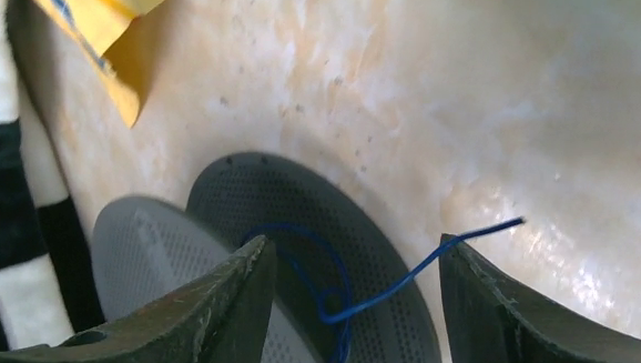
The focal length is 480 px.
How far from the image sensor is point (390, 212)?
213mm

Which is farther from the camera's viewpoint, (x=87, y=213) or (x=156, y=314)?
(x=87, y=213)

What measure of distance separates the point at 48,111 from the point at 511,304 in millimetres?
444

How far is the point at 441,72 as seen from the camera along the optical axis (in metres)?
0.172

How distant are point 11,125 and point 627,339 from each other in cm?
41.7

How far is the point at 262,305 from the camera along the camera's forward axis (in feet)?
0.426

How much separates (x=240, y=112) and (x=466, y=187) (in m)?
0.131

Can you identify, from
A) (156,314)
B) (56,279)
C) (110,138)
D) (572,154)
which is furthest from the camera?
(56,279)

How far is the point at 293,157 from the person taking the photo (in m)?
0.243

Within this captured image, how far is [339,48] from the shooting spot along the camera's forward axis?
20.0 centimetres

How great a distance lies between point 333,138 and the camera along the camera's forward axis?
22.1 cm

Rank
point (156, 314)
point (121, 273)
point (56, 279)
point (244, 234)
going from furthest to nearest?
point (56, 279)
point (244, 234)
point (121, 273)
point (156, 314)

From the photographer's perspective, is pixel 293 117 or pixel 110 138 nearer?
pixel 293 117

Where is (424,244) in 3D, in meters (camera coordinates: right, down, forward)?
(0.046, 0.028, 0.207)

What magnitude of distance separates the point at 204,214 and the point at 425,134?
177 millimetres

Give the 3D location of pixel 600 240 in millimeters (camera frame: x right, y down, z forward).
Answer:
(95, 20, 154)

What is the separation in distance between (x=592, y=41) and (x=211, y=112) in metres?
0.201

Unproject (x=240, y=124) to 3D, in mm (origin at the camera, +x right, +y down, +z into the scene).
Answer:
(-43, -30, 264)

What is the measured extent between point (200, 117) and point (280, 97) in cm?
7.1

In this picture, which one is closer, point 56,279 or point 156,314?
point 156,314

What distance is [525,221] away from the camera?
17.0cm

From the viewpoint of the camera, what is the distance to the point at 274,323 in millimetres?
182

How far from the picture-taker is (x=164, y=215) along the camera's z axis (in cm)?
20.7
